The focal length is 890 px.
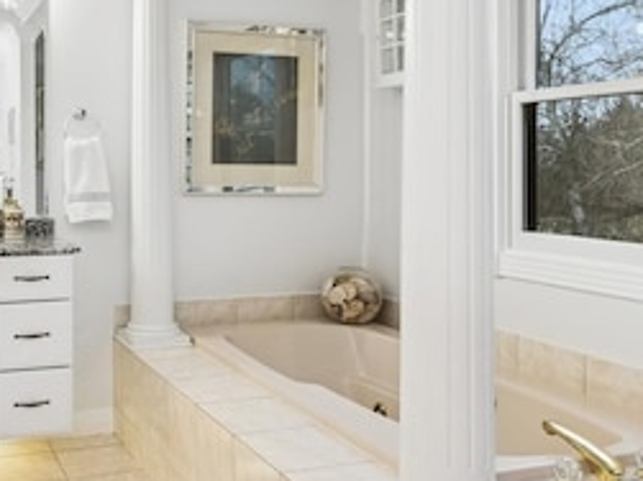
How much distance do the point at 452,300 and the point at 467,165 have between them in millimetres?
254

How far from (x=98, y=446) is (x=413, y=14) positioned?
8.58ft

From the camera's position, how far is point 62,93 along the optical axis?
3.62m

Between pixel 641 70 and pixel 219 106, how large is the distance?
1769 mm

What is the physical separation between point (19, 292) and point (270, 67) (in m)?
1.53

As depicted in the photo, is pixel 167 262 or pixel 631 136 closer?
pixel 631 136

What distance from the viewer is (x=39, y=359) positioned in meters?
3.27

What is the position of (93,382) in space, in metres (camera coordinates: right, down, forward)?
(-0.98, 0.60, 3.80)

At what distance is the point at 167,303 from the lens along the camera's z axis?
369cm

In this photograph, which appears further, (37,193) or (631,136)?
(37,193)

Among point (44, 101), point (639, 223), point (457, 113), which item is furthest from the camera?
point (44, 101)

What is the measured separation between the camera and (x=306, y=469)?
2.32 m

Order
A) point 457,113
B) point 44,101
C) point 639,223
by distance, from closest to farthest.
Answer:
point 457,113 < point 639,223 < point 44,101

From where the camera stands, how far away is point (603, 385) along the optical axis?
293 cm

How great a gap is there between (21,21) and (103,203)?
2.84 ft

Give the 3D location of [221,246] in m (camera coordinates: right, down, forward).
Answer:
(-0.46, 0.02, 3.98)

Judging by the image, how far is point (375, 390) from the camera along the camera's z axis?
3.85 metres

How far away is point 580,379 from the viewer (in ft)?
9.90

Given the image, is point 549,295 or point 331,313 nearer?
point 549,295

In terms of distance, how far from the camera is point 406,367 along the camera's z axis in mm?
1812

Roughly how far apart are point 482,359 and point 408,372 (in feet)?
0.49

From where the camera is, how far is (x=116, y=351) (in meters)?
3.77

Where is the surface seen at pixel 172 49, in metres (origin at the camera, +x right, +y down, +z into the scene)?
(-0.65, -0.84, 3.77)
